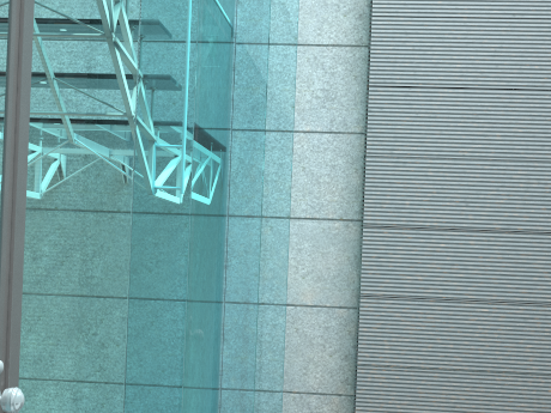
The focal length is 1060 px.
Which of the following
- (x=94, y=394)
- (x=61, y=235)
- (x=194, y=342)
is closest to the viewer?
(x=61, y=235)

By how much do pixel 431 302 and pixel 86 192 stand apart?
2.41 meters

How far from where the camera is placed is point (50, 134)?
2.31 meters

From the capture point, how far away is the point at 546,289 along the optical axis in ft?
15.2

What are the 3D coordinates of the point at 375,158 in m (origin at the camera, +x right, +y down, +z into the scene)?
(0.44, -0.21, 4.72)

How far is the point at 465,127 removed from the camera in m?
4.70

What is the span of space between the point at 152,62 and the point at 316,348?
215 centimetres

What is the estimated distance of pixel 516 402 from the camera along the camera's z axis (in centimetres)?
461

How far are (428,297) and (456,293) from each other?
0.13 m

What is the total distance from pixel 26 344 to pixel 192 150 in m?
1.03

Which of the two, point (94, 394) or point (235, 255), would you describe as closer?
point (94, 394)

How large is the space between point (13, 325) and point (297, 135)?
9.80 feet

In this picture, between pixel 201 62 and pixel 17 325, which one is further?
pixel 201 62

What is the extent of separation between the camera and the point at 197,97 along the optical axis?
10.1 ft

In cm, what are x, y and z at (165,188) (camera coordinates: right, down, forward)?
(-32, -5, 307)

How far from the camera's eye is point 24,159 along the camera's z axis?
2.12 m

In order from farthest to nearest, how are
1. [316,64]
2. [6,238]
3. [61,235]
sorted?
1. [316,64]
2. [61,235]
3. [6,238]

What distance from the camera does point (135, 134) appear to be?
3.09m

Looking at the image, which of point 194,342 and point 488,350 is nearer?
point 194,342

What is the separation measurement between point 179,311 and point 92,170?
582 mm

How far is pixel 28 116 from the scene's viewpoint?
2.14m

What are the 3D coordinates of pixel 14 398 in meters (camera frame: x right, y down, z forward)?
(-0.49, 0.36, 1.99)

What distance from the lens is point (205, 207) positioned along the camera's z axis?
305 cm
